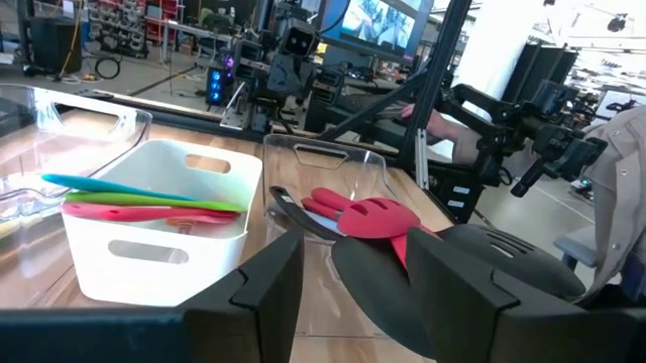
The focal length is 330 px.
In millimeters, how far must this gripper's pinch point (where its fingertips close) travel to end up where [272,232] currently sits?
224

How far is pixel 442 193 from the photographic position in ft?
2.322

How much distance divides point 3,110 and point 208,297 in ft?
1.642

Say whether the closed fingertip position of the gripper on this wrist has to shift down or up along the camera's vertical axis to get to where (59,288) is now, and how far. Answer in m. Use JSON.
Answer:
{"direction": "down", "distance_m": 0.051}

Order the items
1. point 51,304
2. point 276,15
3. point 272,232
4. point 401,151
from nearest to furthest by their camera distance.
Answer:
point 51,304 < point 272,232 < point 276,15 < point 401,151

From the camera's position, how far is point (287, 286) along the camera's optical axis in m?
0.079

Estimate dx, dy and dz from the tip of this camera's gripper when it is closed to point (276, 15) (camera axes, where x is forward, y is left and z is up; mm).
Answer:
(371, 84, 269)

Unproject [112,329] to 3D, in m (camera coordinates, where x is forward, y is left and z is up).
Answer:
(0.035, 0.023, -0.016)

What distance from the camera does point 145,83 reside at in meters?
2.759

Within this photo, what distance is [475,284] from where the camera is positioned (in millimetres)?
67

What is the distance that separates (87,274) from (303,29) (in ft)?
1.308

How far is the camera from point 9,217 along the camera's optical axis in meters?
0.262

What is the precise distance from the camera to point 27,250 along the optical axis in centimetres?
23.5

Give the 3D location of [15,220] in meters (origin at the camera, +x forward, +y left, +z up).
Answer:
(0.259, 0.249, -0.029)

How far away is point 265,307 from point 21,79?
3103 millimetres

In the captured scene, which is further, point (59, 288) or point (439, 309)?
point (59, 288)

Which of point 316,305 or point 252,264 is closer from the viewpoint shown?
point 252,264

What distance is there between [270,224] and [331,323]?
0.122m

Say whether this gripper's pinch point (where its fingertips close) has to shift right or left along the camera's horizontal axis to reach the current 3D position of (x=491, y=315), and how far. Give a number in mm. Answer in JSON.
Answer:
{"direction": "right", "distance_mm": 21}

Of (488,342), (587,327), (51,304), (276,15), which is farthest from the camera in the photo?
(276,15)

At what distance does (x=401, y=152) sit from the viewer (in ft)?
2.250

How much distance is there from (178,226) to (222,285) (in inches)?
9.97

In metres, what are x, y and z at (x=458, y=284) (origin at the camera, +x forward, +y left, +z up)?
(0.072, -0.029, -0.022)

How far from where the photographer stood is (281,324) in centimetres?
7.5

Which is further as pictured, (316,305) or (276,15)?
(276,15)

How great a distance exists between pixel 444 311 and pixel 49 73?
329.1 cm

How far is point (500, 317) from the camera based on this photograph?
5.8 centimetres
